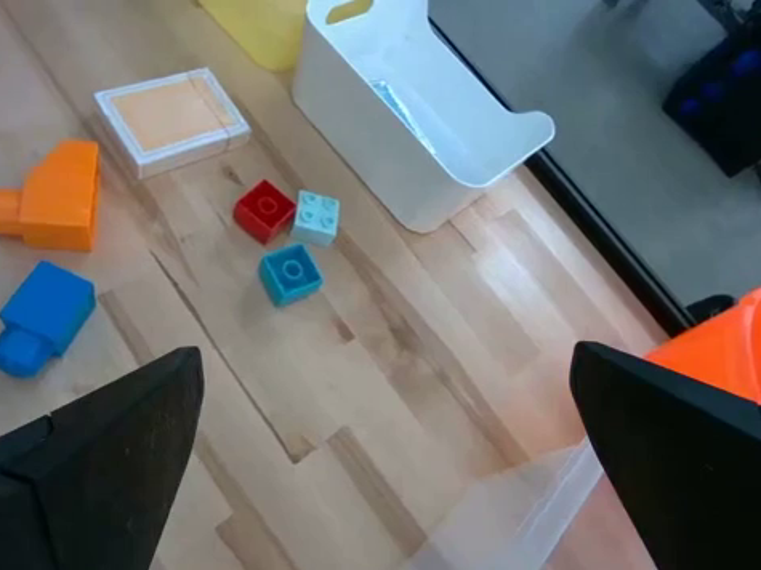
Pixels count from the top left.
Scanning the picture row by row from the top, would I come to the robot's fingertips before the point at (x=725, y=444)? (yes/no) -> yes
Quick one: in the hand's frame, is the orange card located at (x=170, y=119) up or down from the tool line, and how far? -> up 3.6 cm
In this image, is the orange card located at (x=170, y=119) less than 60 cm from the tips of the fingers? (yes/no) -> yes
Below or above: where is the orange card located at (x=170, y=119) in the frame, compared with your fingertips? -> above
